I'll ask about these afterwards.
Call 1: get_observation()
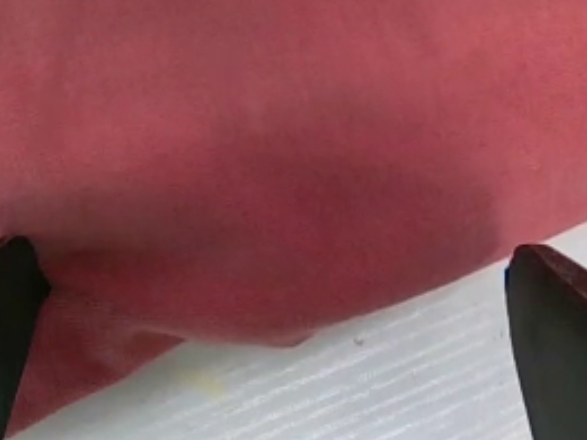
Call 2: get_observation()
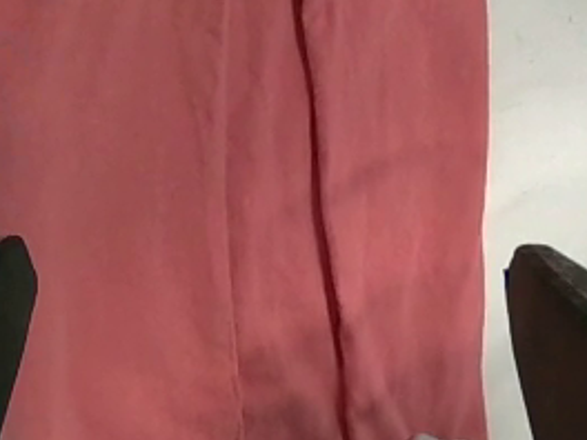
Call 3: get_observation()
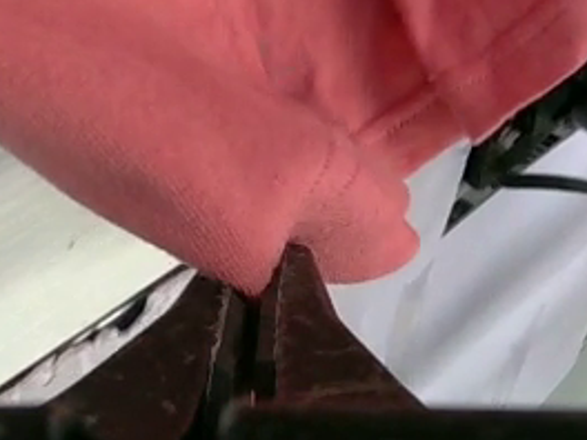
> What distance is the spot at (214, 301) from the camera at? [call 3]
0.114 m
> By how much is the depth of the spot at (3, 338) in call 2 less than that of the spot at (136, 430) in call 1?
0.029 m
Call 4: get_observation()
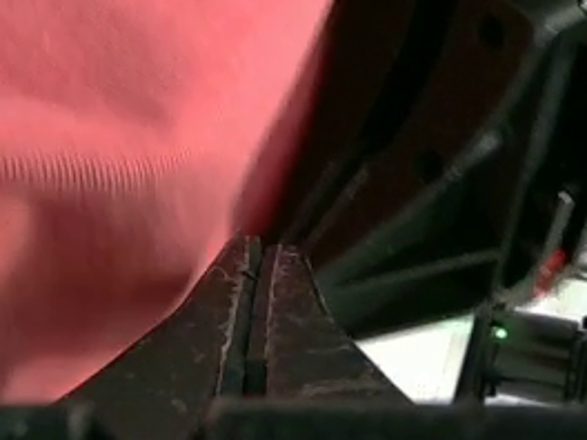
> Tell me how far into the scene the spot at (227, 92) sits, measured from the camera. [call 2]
0.314 m
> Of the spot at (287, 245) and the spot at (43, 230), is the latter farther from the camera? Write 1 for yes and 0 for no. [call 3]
1
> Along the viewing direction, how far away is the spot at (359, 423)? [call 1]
0.185 m
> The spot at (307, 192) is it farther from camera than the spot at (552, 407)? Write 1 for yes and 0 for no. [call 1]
1
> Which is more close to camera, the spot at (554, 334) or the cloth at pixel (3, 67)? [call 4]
The cloth at pixel (3, 67)
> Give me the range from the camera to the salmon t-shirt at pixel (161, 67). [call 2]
0.292 m
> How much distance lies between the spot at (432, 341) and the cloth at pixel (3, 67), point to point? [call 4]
0.430 m
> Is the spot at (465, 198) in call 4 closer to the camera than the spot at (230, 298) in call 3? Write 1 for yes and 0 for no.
0
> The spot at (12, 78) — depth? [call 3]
0.129 m
